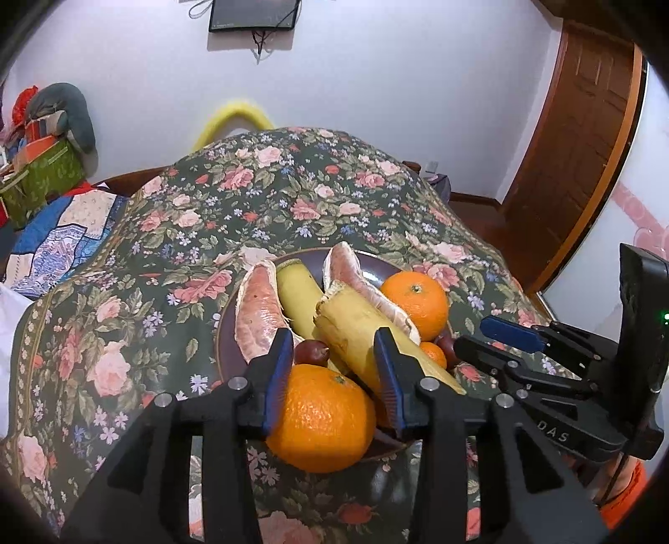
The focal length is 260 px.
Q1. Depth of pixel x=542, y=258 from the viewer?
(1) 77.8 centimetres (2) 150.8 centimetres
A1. 2

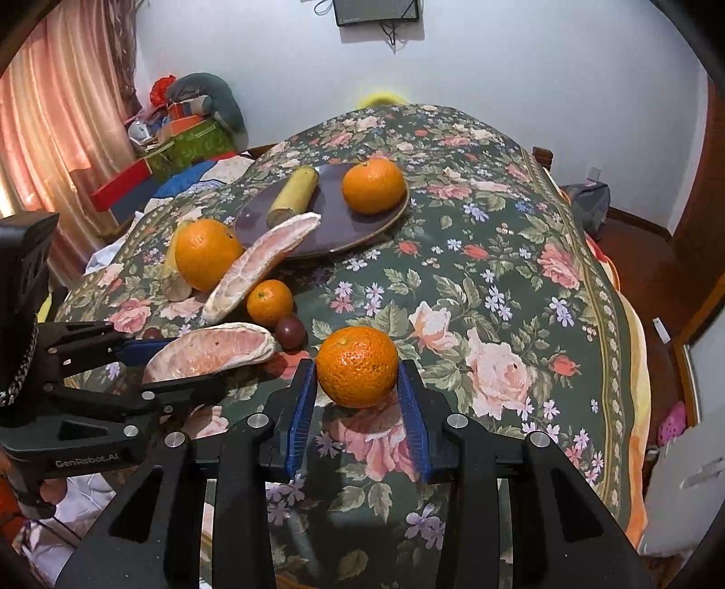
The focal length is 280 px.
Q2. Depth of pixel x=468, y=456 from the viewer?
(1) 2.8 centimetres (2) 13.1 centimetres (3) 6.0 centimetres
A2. 3

